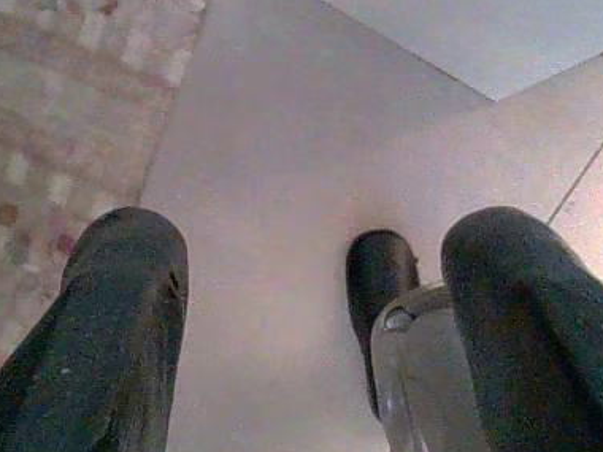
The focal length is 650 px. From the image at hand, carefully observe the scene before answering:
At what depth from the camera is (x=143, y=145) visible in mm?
629

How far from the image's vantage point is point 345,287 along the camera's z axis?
0.628m

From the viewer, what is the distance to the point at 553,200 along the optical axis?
0.607 metres

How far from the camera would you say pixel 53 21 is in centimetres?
62.3

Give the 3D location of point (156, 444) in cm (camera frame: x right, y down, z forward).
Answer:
(-1.8, 2.7, 7.9)

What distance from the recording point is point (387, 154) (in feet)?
2.011

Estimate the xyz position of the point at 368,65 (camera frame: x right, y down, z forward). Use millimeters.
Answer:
(63, -150, 604)

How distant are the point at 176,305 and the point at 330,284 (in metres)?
0.542

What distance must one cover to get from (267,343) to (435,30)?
13.00 inches

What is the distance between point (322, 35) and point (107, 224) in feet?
1.775

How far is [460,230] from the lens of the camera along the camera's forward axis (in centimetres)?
10.8

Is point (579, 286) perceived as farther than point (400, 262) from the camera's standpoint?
No

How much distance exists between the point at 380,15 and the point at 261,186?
19.4cm

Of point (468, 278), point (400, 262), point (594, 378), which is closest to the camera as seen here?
point (594, 378)

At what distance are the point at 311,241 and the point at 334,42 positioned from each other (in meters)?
0.190

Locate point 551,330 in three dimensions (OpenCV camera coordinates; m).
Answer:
(0.027, 0.011, 0.071)

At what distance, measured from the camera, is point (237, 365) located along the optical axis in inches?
25.29

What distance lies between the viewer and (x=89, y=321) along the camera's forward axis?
6.9 centimetres

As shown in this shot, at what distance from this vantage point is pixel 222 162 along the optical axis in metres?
0.626

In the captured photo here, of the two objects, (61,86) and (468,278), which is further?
(61,86)

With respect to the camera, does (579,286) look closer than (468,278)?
Yes

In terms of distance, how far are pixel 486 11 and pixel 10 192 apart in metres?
0.486

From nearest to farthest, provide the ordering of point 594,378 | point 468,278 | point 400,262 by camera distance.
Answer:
point 594,378
point 468,278
point 400,262
